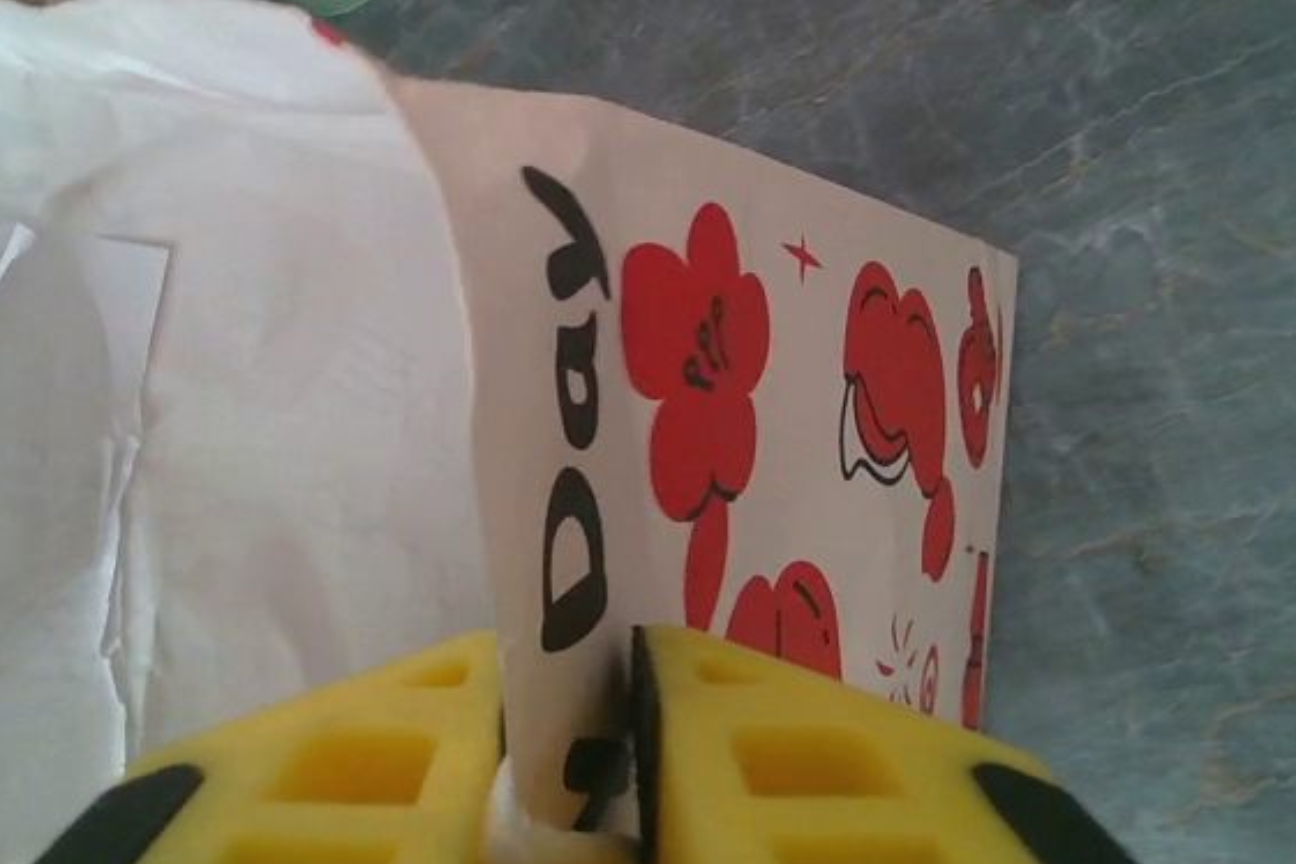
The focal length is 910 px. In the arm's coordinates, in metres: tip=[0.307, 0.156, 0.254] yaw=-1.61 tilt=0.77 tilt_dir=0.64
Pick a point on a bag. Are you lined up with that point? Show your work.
Bag: pixel (756, 356)
Going straight down, the gripper lands at: (706, 612)
Offset right in the image ≈ 0.006 m
Offset up in the image ≈ 0.034 m
Image right, in the arm's axes = (cos(yaw), sin(yaw)) = (cos(-1.61), sin(-1.61)) = (-0.039, -0.999)
Image up, in the arm's axes = (-sin(yaw), cos(yaw)) = (0.999, -0.039)
Move = offset right * image right + offset up * image up = 0.006 * (-0.039, -0.999) + 0.034 * (0.999, -0.039) = (0.034, -0.007) m
Target = tip + move = (0.307, 0.156) + (0.034, -0.007) = (0.341, 0.149) m
Distance to move = sqrt(0.034^2 + (-0.007)^2) = 0.035 m
Lined up (within 0.02 m)? 0.035 >= 0.02, so no
